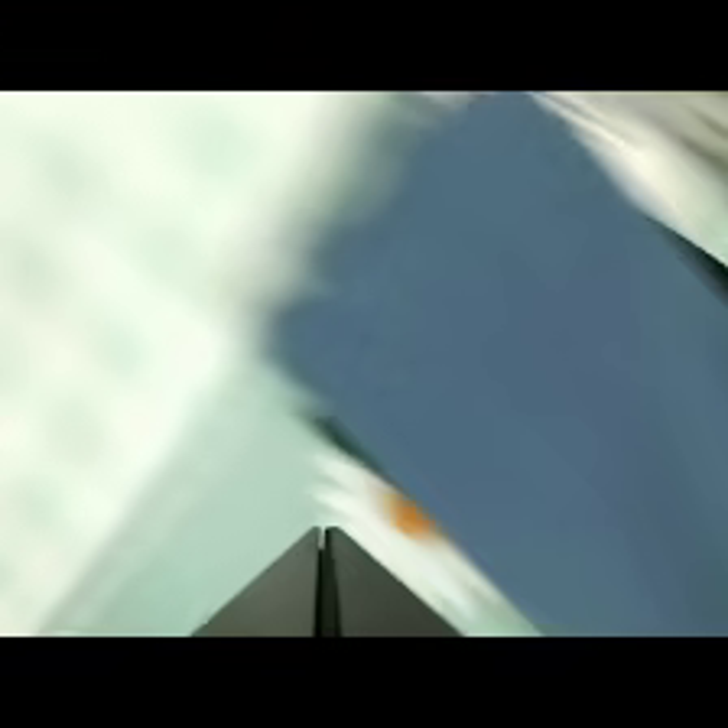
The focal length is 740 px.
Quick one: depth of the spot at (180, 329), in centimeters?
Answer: The spot at (180, 329) sits about 50.8 cm away.
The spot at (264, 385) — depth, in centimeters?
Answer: Depth: 49.7 cm.
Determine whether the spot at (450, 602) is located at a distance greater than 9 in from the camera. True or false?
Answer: true
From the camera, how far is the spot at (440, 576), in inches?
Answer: That's 18.6 in.
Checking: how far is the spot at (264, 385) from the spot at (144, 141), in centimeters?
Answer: Approximately 17.4 cm.
